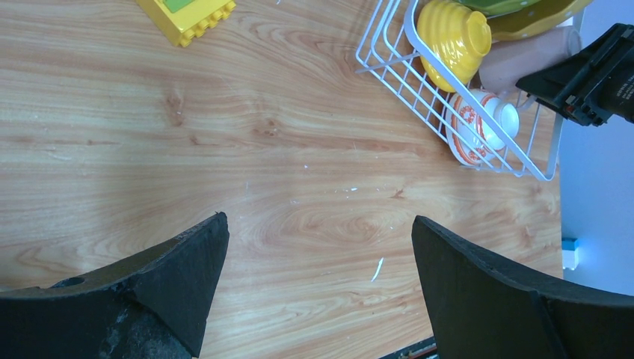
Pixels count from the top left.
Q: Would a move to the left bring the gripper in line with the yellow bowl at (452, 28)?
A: no
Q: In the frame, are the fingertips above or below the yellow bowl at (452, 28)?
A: below
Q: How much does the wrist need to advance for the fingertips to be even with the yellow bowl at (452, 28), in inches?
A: 12.6 inches
